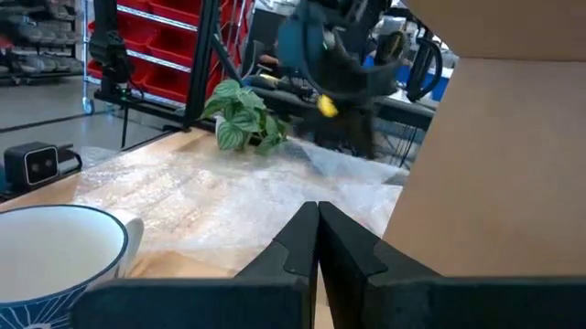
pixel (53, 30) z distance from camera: 3830 mm
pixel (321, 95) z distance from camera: 388 mm
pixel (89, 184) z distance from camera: 442 mm
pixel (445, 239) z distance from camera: 223 mm
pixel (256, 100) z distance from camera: 736 mm
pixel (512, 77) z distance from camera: 200 mm
